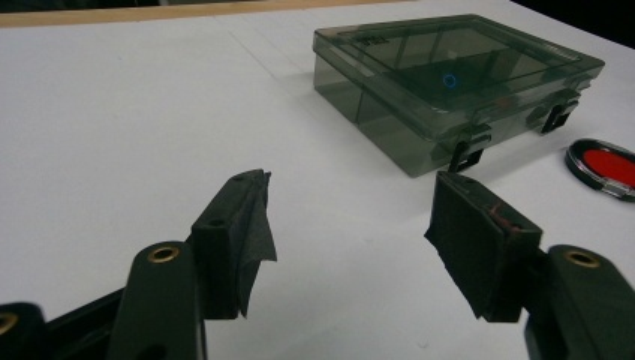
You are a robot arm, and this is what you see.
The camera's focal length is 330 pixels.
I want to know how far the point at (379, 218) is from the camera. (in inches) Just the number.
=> 7.1
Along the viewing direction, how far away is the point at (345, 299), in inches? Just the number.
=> 5.6
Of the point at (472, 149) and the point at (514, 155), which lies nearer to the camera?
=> point at (472, 149)
